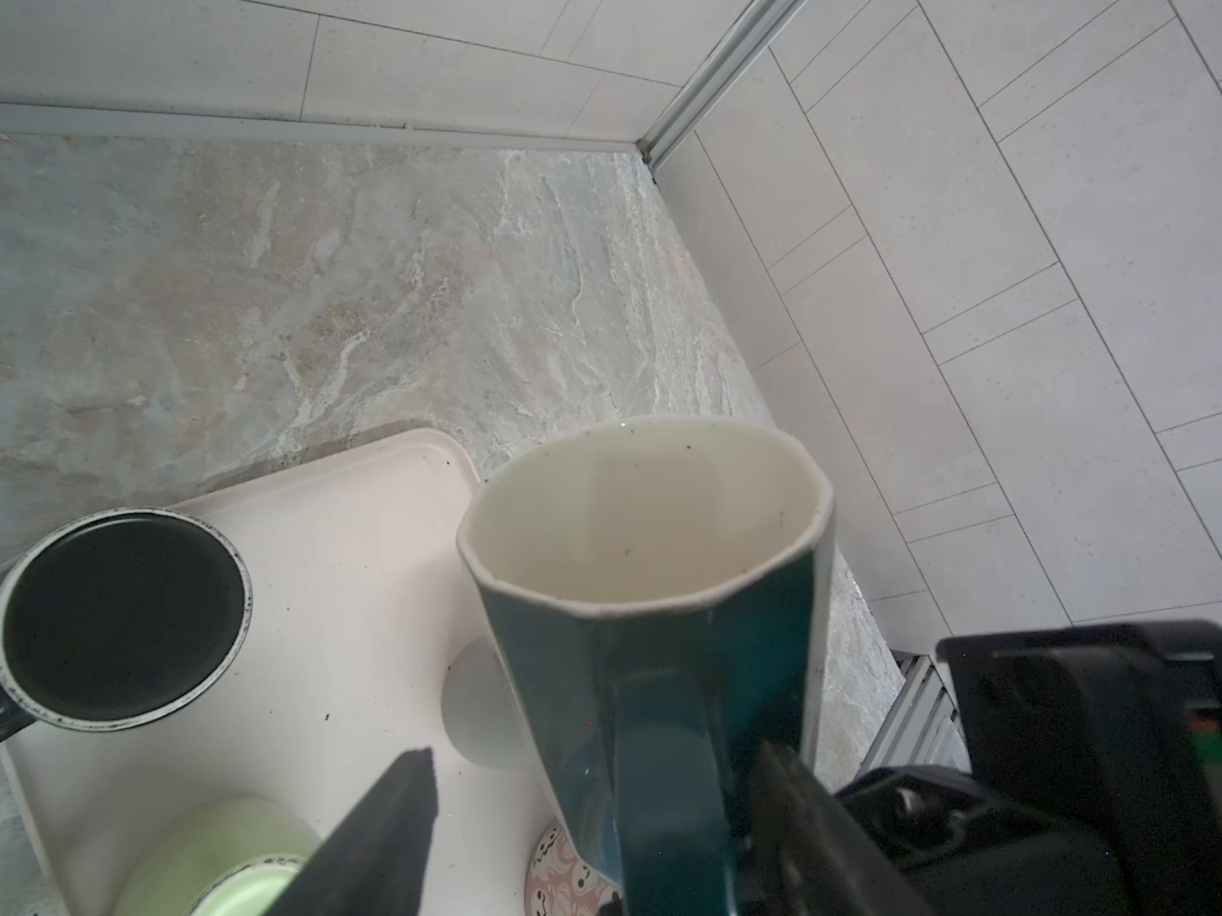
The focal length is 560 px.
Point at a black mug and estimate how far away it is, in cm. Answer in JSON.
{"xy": [120, 616], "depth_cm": 21.9}
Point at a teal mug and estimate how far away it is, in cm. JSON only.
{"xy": [558, 659], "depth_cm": 10.6}
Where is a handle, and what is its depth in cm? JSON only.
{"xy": [667, 790], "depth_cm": 8.1}
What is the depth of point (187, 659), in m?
0.226
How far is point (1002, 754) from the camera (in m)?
0.107
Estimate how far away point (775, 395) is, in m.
0.777
